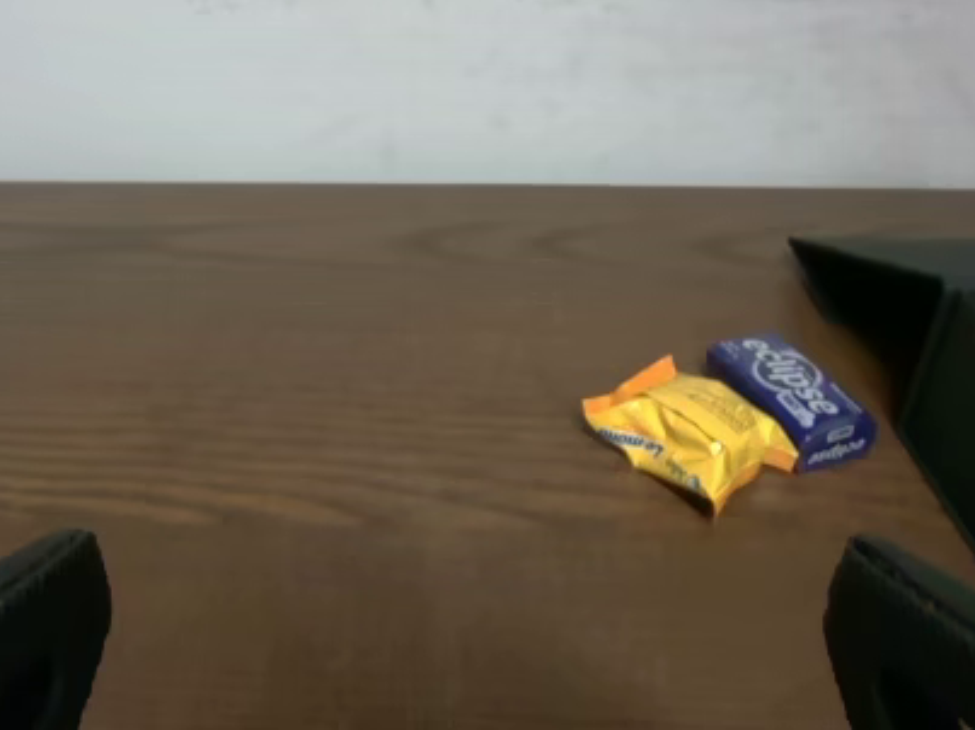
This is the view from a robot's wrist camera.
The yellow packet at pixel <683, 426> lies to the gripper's right.
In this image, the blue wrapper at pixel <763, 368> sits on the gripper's right.
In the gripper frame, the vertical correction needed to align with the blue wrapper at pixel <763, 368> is 0.120 m down.
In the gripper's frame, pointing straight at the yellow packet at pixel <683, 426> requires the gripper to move down.
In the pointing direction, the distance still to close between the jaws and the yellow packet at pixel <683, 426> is 0.203 m.
